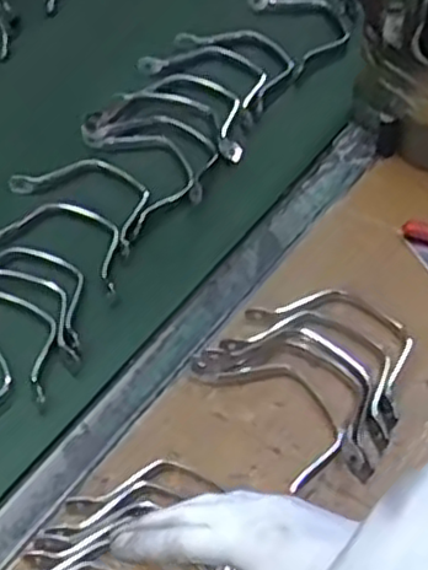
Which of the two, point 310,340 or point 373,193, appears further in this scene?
point 373,193

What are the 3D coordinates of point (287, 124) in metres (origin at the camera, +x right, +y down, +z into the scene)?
(0.068, -0.149, 0.808)

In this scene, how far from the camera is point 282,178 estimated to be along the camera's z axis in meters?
0.784

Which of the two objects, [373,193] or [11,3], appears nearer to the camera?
[373,193]

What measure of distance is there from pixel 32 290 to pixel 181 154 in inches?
8.04

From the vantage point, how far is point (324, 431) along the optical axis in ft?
1.947

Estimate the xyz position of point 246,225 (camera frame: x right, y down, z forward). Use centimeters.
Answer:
(2.8, -5.1, 73.8)

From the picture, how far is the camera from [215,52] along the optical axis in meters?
0.870

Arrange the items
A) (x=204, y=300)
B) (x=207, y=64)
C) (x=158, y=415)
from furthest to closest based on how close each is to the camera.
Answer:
(x=207, y=64)
(x=204, y=300)
(x=158, y=415)

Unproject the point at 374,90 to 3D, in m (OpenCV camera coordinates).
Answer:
(0.136, -0.164, 0.744)

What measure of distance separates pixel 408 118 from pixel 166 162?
214 millimetres

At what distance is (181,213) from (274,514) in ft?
1.220

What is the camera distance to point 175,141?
0.787 m

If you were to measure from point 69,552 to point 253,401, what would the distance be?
179mm

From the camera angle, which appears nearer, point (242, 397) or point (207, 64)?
point (242, 397)

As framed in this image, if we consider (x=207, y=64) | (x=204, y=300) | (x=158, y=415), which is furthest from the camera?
(x=207, y=64)

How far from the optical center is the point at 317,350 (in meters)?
0.632

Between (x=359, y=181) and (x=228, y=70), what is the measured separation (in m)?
0.196

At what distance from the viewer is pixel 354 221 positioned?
0.738 meters

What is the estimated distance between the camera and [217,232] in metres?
0.727

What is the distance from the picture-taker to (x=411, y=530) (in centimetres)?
12.6

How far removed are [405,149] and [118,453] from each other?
0.387 metres

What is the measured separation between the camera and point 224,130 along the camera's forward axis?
31.43 inches
